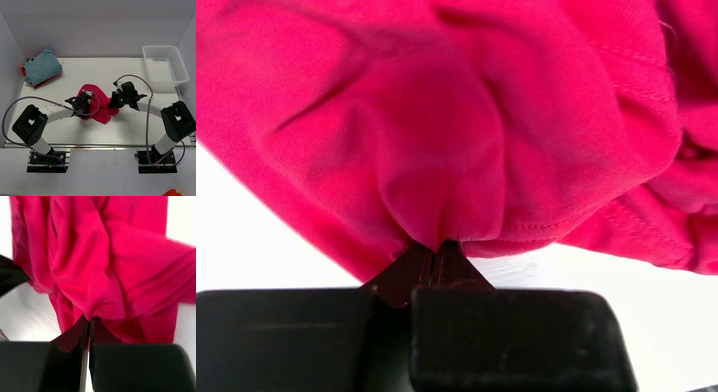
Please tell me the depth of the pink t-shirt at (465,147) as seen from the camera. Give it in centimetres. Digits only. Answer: 10.5
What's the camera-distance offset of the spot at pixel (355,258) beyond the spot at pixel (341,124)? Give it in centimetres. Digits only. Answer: 3.2
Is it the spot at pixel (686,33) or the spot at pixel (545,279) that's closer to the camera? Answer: spot at pixel (686,33)
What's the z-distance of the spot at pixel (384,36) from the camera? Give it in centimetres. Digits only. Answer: 9.4
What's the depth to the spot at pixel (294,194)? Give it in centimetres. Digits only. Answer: 12.6
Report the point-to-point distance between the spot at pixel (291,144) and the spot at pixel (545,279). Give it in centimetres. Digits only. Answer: 13.7
